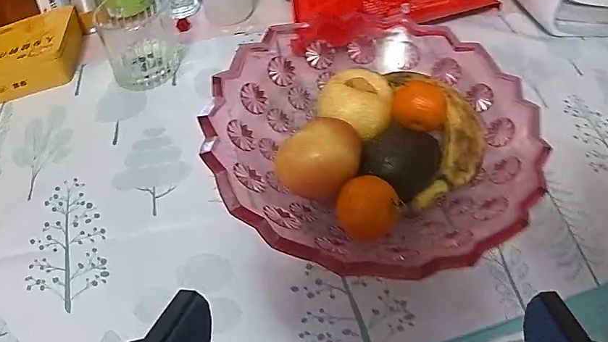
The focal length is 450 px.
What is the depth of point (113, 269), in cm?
31.4
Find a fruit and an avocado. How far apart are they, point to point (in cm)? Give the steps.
Fruit: pixel (318, 159), depth ≈ 31.3 cm
Avocado: pixel (402, 156), depth ≈ 34.4 cm
Offset in the image plane ≈ 6.2 cm
Depth offset = 34.4 - 31.3 = 3.1 cm
Total distance = √(offset in the image plane² + depth offset²) = √(6.2² + 3.1²) = 6.9 cm
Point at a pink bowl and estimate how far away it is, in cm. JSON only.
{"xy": [265, 93], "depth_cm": 38.4}
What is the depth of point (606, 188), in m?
0.413
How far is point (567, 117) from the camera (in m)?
0.469
